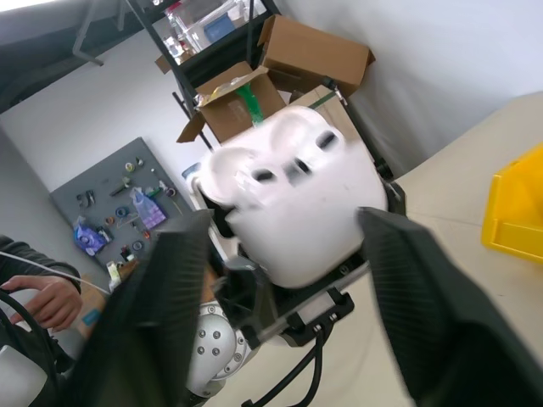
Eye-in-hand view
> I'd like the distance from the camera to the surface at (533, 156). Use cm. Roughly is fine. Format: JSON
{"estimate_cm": 33}
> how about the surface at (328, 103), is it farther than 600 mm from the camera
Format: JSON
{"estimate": true}
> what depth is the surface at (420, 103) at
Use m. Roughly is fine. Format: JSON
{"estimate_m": 0.99}
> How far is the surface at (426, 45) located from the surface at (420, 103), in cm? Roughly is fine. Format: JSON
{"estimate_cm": 17}
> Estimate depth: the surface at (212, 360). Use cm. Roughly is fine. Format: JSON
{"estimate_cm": 26}
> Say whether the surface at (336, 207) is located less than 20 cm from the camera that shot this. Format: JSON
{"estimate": true}
